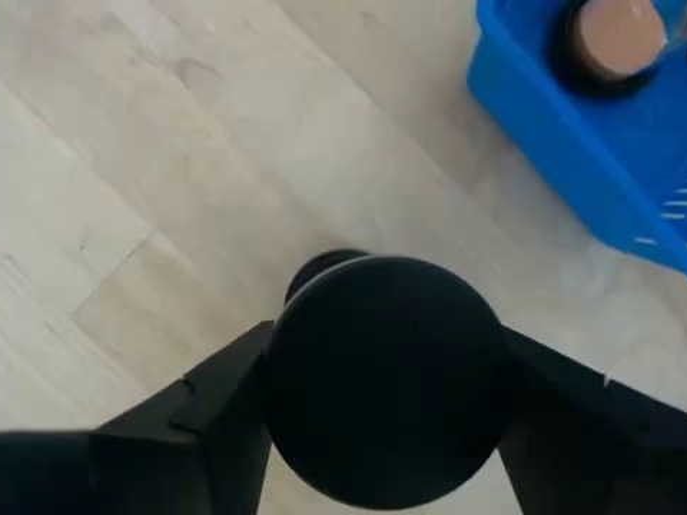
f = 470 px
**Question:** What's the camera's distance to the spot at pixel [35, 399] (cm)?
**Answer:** Approximately 17.2 centimetres.

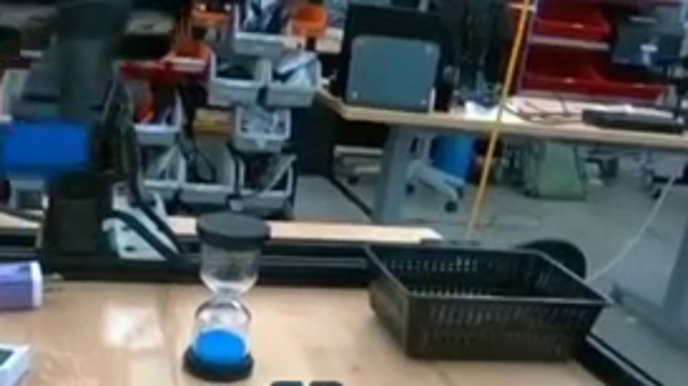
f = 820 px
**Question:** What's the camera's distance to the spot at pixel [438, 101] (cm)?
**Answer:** Approximately 237.3 centimetres.

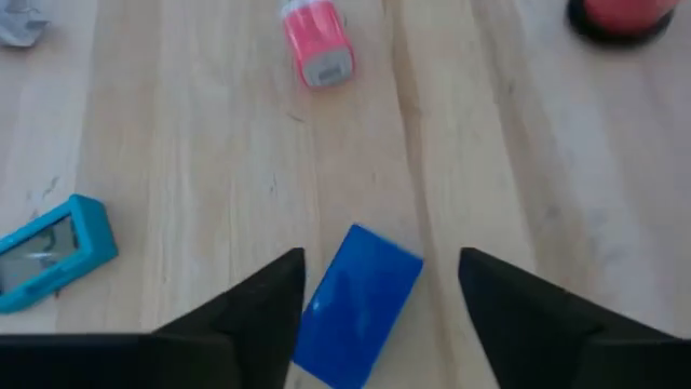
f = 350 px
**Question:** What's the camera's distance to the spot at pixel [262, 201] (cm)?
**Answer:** Approximately 17.3 centimetres.

